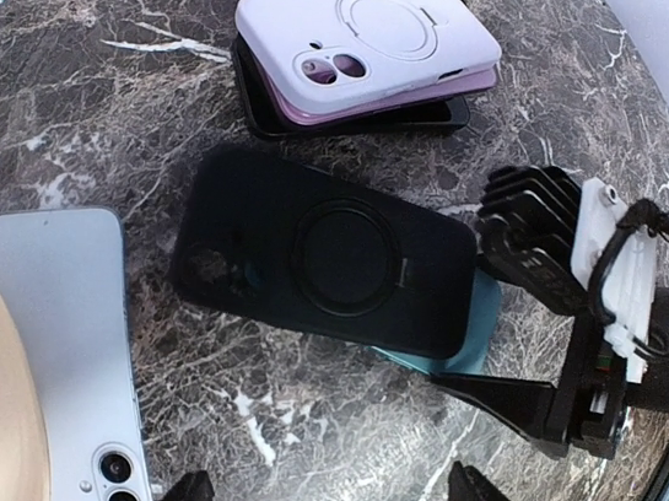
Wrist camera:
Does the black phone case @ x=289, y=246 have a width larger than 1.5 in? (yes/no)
yes

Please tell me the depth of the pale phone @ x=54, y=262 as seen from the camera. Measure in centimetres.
It's 16.0 cm away.

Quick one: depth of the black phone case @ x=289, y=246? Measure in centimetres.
I'd say 18.3 cm.

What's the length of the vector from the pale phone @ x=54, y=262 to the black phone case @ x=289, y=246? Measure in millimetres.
Roughly 106 mm in a straight line.

